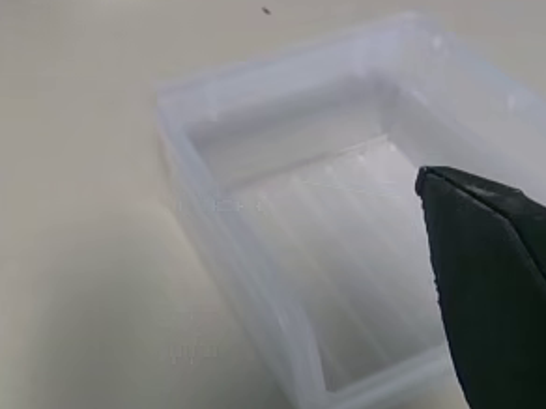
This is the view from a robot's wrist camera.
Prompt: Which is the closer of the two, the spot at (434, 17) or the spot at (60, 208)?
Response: the spot at (60, 208)

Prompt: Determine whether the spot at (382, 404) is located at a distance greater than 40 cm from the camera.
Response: nope

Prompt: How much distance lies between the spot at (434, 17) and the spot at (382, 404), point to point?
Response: ~20.1 cm

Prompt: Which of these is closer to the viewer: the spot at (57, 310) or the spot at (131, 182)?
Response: Going with the spot at (57, 310).

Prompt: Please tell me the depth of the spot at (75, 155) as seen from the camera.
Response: Close to 25.9 cm.

